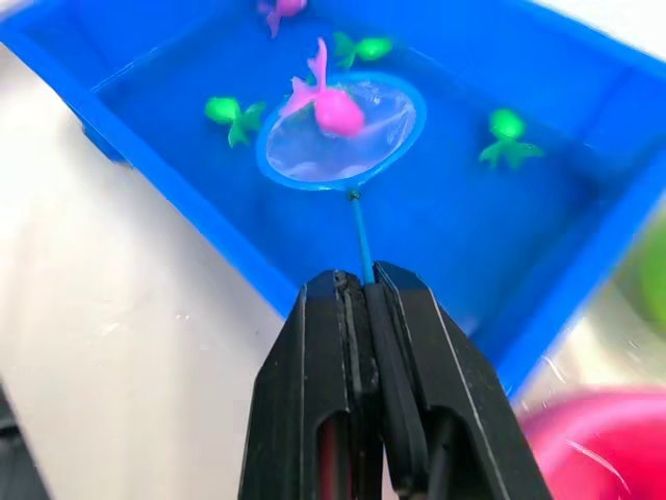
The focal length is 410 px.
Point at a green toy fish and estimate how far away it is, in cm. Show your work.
Pixel: (507, 127)
Opposite edges: (490, 124), (518, 167)
Size in pixels = √((518 − 490)² + (167 − 124)²) = 51 px
Real size ≈ 3.0 cm
Depth = focal length × real size ÷ size in pixels = 410 × 3.0 ÷ 51 = 24.1 cm
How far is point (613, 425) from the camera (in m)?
0.121
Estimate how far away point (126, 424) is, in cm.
20.7
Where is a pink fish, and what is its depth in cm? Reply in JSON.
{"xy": [338, 115], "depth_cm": 19.3}
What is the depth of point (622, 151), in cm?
21.6
